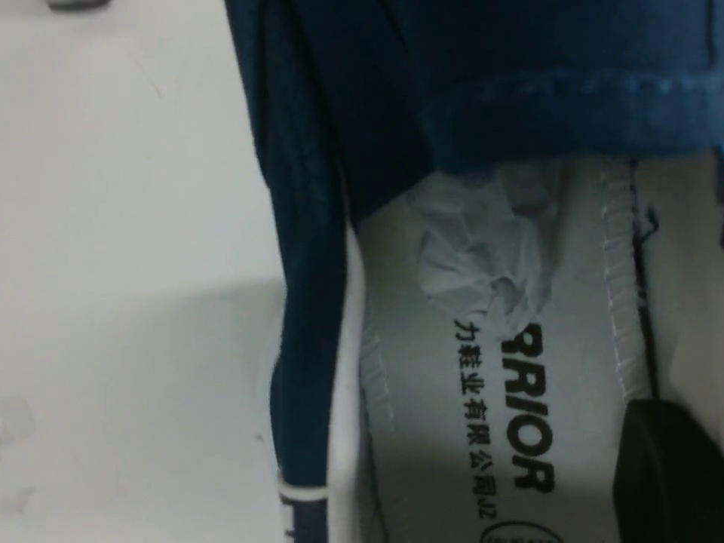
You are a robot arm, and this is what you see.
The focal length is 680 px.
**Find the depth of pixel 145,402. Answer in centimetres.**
28.1 centimetres

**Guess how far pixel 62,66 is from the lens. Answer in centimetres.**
26.9 centimetres

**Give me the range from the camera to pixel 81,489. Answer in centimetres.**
28.9 centimetres

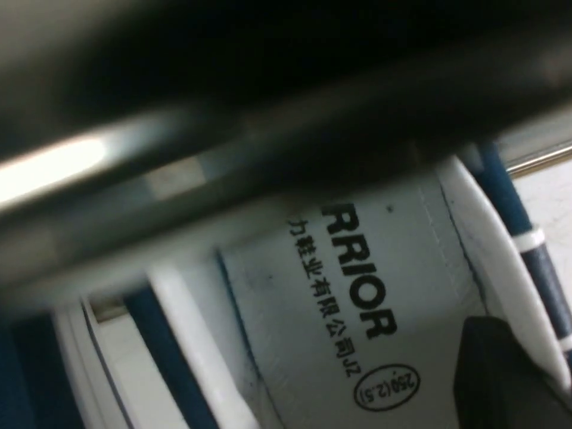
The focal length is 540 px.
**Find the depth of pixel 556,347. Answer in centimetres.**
8.9 centimetres

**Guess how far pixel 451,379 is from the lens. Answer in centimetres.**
13.0 centimetres

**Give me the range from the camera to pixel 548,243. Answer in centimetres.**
23.3 centimetres

